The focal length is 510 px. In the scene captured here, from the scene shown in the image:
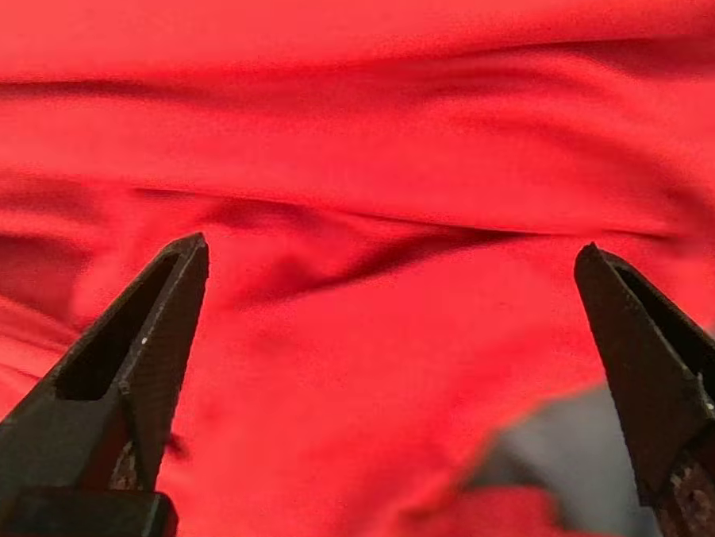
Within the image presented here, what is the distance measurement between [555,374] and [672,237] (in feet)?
0.222

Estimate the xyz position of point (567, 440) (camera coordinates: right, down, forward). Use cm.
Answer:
(8.1, 6.6, 19.7)

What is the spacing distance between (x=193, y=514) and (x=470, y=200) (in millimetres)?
169

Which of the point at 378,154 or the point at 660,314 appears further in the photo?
the point at 378,154

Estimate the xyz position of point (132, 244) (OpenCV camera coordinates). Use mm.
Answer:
(-93, -10, 211)

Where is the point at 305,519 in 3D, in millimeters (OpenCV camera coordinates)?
(-21, 103, 208)

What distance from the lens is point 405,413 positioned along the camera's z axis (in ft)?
0.655

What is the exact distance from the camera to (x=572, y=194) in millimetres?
193

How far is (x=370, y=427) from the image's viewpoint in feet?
0.660

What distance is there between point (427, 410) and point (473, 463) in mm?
30

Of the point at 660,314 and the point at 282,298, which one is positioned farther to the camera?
the point at 282,298

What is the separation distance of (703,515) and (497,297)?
0.403 ft

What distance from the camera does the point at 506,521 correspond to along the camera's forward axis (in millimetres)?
203

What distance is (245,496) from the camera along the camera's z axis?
20.8cm

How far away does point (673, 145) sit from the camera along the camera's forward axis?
0.186 meters

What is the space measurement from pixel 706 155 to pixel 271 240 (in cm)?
16.5

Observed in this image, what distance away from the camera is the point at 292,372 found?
20.2 cm

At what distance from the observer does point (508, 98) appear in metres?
0.191

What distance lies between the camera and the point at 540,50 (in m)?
0.188

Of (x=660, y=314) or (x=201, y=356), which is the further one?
(x=201, y=356)

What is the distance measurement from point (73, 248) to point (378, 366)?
5.36 inches
